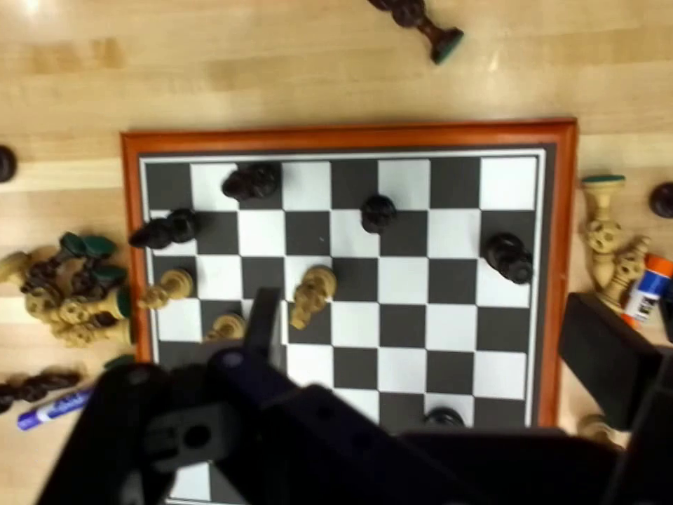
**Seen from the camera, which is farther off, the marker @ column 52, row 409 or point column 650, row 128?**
Farther: the marker @ column 52, row 409

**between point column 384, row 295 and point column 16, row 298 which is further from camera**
Looks like point column 16, row 298.

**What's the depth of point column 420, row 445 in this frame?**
It's roughly 9 cm from the lens.

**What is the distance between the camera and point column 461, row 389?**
That's 44 cm.

